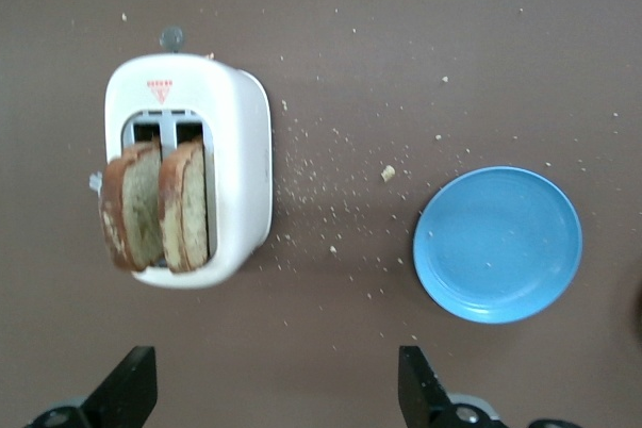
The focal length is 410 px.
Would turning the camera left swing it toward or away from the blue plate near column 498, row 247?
away from
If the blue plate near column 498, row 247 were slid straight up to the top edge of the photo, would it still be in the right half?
yes
